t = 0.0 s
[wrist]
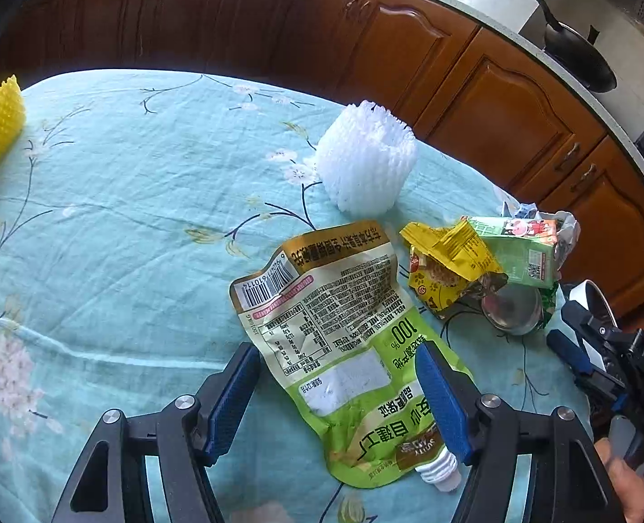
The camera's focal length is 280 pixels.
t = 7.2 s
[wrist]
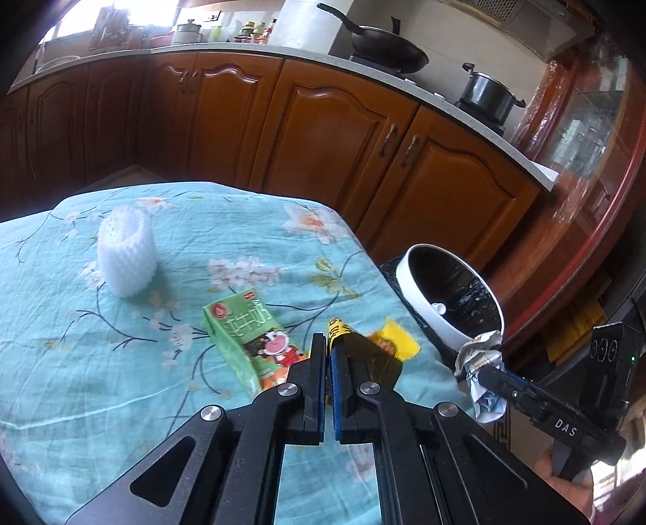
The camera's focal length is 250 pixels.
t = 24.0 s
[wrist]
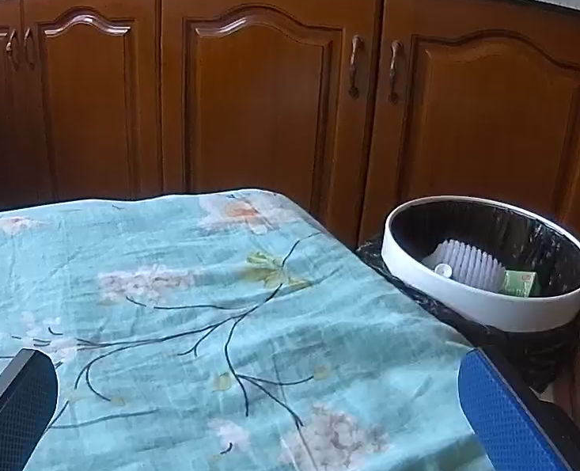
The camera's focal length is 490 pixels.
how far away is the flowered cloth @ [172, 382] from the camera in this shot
around 277 mm
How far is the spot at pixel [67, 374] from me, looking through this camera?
around 271 mm
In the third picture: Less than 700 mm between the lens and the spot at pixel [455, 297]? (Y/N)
Y
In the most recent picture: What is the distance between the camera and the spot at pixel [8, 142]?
around 1221 mm
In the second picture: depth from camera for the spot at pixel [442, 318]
around 273 mm
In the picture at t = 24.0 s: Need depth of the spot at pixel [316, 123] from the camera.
around 908 mm
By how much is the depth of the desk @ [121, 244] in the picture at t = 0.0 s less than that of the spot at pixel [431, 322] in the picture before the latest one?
156 mm
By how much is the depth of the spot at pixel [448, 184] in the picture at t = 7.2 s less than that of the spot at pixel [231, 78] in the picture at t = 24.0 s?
276 mm
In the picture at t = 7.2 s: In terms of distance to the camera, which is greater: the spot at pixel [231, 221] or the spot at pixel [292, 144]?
the spot at pixel [292, 144]
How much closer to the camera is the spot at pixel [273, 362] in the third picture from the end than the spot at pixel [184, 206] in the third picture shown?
378 mm
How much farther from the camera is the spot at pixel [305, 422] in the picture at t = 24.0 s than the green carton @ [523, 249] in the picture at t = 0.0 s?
114 mm
